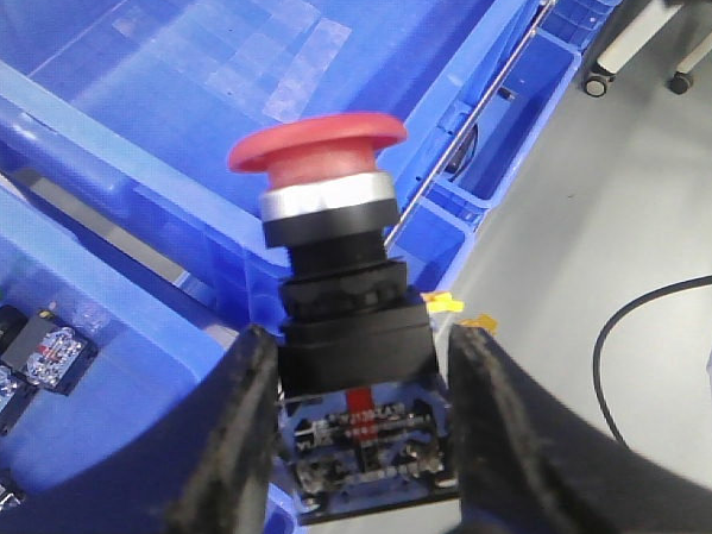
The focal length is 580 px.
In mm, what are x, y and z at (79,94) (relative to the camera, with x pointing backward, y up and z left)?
(-463, 138, 221)

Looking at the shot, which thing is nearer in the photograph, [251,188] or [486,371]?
[486,371]

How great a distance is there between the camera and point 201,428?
0.084 meters

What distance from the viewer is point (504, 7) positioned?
0.354m

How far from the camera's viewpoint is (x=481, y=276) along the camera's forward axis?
4.378 feet

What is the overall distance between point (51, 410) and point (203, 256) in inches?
6.06

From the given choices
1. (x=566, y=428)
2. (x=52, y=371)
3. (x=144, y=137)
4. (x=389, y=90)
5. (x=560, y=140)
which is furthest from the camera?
(x=560, y=140)

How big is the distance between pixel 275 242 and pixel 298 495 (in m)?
0.052

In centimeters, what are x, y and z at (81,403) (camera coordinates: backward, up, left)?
(-37.8, -8.6, 17.4)

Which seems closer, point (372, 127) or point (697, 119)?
point (372, 127)

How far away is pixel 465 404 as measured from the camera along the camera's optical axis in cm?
11.1

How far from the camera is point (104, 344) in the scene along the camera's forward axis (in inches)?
14.09

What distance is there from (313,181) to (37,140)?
23.5cm

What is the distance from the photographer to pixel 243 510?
9.5cm

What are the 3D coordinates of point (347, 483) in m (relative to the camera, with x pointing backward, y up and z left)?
(-0.124, -0.044, 0.002)

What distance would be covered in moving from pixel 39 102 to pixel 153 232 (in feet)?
0.287

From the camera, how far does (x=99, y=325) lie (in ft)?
0.987

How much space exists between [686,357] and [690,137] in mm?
612

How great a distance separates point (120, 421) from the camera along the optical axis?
377 millimetres

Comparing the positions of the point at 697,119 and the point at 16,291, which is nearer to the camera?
the point at 16,291

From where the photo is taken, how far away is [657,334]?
1324 mm

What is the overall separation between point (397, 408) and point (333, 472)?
1.9 centimetres

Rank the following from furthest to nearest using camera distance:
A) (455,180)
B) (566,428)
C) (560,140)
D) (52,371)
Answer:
(560,140), (455,180), (52,371), (566,428)
